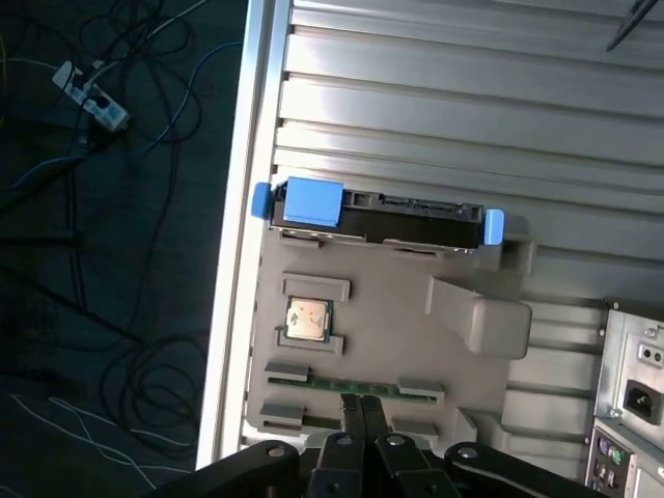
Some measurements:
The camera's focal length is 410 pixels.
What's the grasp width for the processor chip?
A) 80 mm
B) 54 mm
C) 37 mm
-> C
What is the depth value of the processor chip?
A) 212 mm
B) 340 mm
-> B
